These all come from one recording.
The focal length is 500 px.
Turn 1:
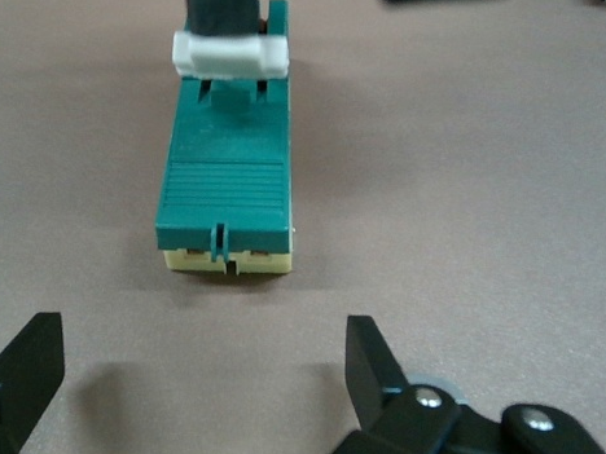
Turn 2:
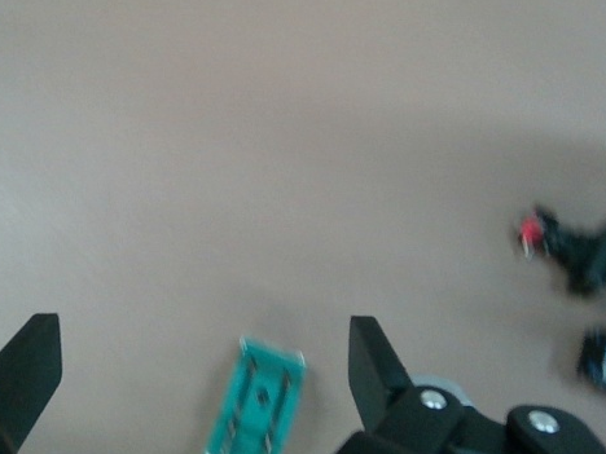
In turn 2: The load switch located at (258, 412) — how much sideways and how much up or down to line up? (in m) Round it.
0.02 m to the right, 0.09 m down

